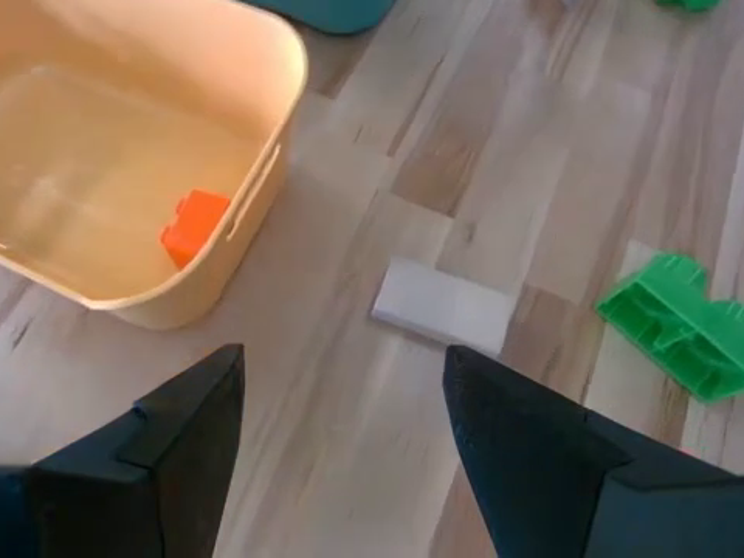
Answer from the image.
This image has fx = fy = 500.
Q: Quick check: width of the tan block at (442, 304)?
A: 0.033 m
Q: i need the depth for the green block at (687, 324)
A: 0.215 m
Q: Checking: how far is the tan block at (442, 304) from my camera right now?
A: 0.233 m
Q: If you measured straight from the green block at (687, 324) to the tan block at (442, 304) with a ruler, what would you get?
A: 0.104 m
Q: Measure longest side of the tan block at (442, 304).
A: 0.060 m
